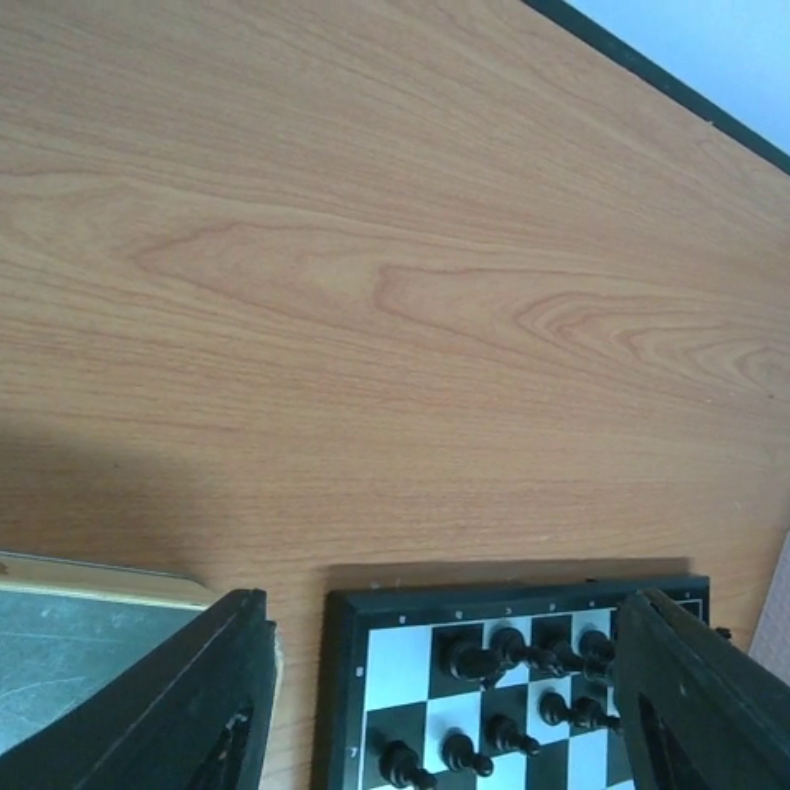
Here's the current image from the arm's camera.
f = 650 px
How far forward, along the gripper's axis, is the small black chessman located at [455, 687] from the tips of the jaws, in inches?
5.5in
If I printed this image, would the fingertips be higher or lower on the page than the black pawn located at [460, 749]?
higher
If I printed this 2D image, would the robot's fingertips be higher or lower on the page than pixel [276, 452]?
lower
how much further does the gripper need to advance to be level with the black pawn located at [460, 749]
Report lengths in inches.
4.8in
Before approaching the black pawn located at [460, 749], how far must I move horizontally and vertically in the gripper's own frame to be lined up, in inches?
0.3in to the right, 7.5in down
